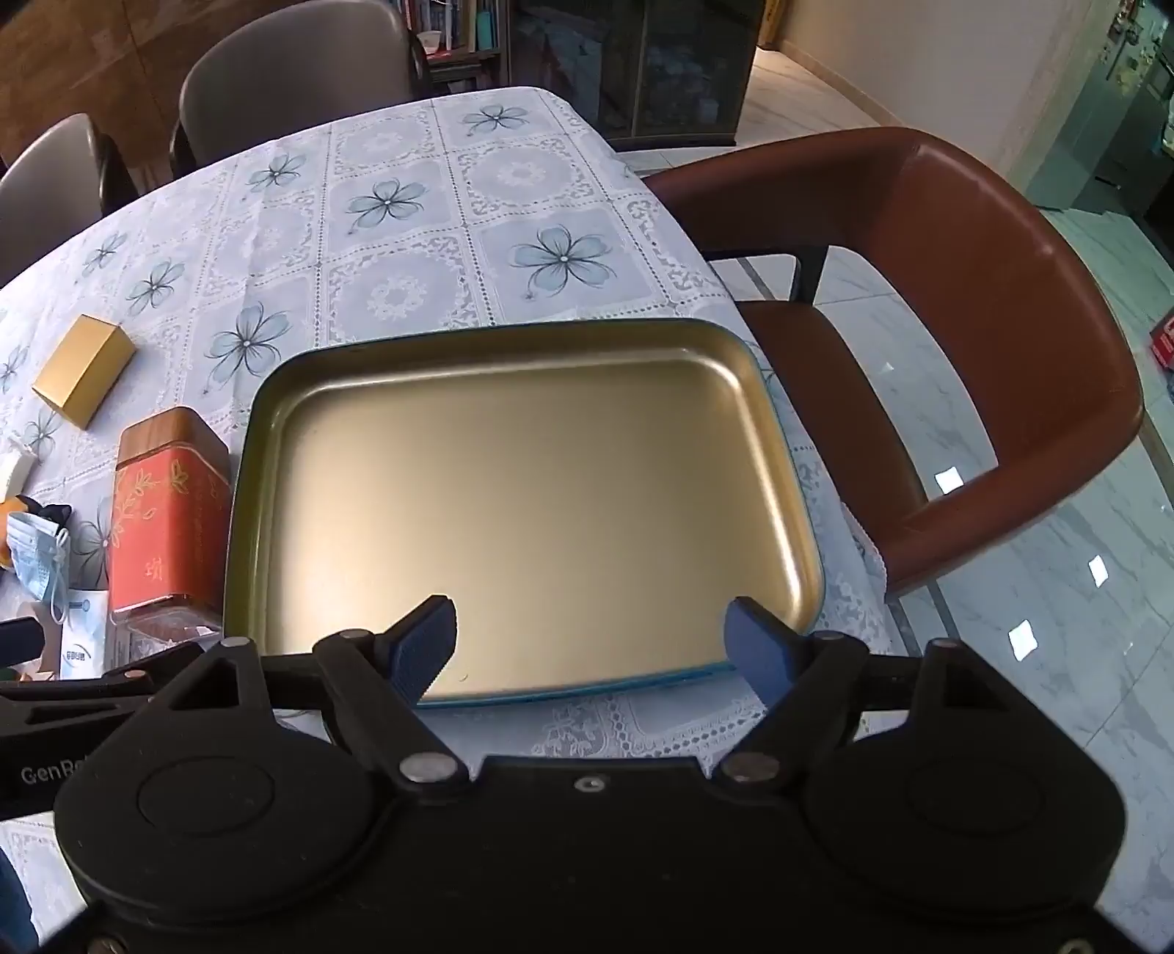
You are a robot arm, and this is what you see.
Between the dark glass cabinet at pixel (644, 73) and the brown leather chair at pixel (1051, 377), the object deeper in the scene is the dark glass cabinet.
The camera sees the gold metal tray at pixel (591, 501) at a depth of 30.8 cm.
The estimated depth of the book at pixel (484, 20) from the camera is 119.1 cm.
